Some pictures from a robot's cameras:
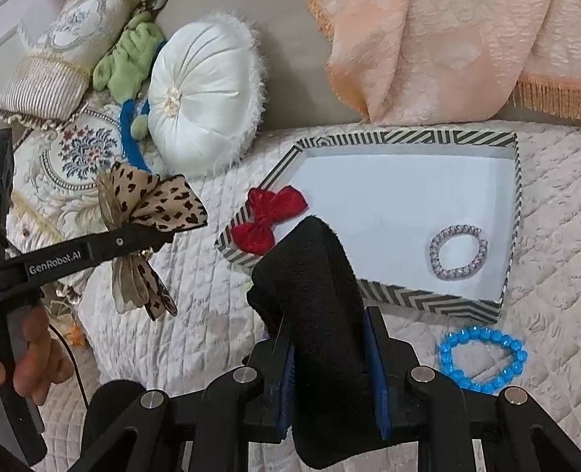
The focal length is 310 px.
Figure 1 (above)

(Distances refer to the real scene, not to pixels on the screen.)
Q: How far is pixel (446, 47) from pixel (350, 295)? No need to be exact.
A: approx. 406 mm
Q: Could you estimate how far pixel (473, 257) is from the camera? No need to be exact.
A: approx. 241 mm
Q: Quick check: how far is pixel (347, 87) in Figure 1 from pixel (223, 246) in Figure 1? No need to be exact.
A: approx. 325 mm
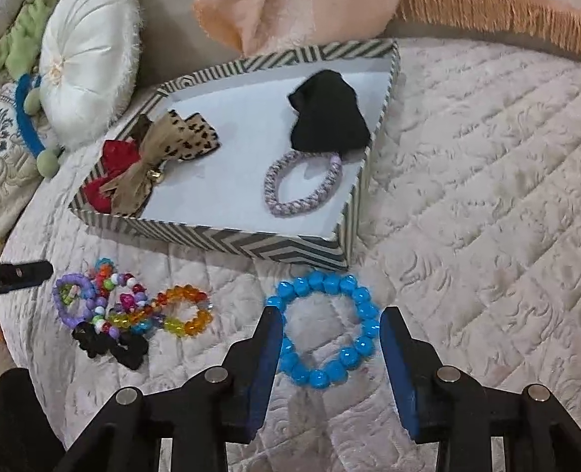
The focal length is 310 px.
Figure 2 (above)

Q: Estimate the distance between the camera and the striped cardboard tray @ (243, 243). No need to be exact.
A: approx. 175 mm
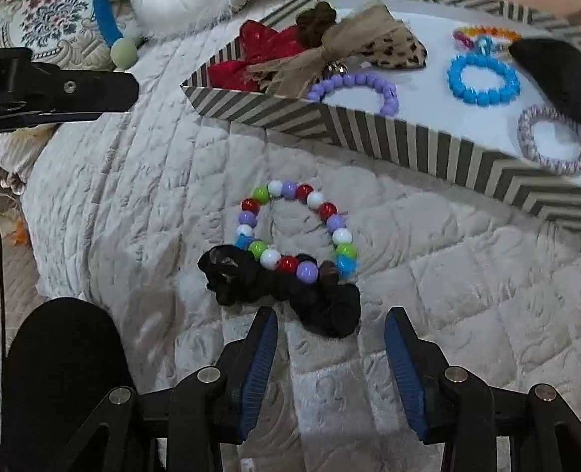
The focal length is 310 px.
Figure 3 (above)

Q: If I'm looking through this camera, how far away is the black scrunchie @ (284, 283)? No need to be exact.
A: approx. 128 mm
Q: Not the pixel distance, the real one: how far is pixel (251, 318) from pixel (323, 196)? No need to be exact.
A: approx. 72 mm
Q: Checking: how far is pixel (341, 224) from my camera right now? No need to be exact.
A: approx. 151 mm
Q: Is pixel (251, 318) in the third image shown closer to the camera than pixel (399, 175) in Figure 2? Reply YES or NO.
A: YES
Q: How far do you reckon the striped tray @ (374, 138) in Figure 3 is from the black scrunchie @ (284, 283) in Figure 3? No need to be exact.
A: approx. 89 mm
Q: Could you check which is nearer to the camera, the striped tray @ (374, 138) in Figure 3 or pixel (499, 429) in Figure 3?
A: pixel (499, 429) in Figure 3
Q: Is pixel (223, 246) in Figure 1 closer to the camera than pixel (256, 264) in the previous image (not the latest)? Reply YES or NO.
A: NO
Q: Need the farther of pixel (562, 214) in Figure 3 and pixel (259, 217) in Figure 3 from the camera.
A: pixel (259, 217) in Figure 3
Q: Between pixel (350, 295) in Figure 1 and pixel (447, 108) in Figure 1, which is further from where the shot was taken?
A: pixel (447, 108) in Figure 1
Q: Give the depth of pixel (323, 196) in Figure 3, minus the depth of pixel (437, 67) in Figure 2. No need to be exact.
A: -89 mm
